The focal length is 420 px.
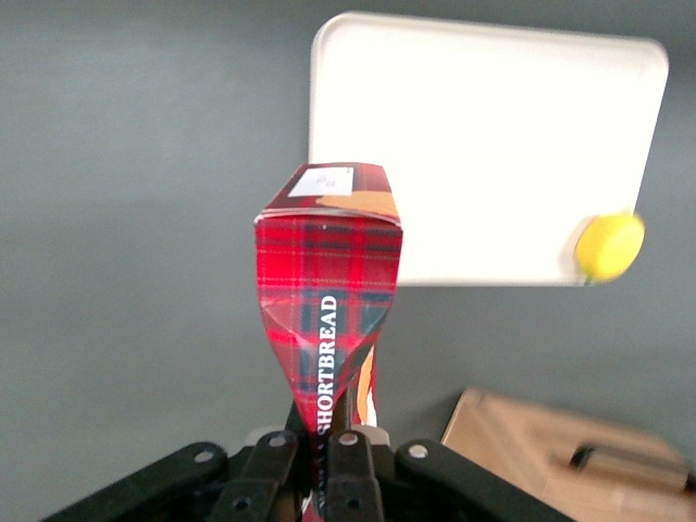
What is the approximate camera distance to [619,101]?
448 millimetres

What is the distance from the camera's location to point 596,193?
0.48 meters

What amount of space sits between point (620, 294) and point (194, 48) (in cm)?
55.2

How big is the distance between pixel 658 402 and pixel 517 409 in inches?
9.00

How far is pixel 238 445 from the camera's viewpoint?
511 millimetres

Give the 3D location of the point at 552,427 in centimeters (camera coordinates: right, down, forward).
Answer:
(24.8, 19.8, 51.4)

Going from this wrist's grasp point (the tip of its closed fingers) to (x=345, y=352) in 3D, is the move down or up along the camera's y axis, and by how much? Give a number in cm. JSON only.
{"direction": "up", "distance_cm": 2.8}

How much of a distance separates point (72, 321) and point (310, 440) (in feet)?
1.37

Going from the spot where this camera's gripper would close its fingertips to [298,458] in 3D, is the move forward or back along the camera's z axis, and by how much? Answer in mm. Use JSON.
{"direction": "back", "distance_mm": 48}

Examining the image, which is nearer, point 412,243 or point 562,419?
point 412,243

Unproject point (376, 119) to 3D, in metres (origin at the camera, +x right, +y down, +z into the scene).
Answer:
(0.026, -0.146, 0.418)

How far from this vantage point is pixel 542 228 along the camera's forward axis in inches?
18.91

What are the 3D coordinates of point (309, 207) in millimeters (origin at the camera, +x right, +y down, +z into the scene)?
(-11, -16, 114)

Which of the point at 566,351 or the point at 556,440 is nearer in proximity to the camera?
the point at 556,440

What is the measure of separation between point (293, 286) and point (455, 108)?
37.3 cm

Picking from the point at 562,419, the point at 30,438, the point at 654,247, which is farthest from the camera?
the point at 562,419

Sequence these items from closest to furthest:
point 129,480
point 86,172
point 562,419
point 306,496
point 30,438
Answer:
point 129,480
point 306,496
point 86,172
point 30,438
point 562,419

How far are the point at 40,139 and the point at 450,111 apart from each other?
390 millimetres

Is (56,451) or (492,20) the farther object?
(56,451)

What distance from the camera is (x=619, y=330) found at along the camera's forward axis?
54.0 cm

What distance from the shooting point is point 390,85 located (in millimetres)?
411

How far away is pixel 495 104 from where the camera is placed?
16.97 inches

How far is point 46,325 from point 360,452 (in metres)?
0.46

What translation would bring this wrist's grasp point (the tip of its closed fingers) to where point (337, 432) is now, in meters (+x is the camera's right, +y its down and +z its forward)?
(0.008, -0.004, -0.041)

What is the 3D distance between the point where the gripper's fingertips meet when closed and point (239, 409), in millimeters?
372

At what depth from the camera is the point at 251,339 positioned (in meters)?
0.47

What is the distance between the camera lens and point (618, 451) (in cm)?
44.3
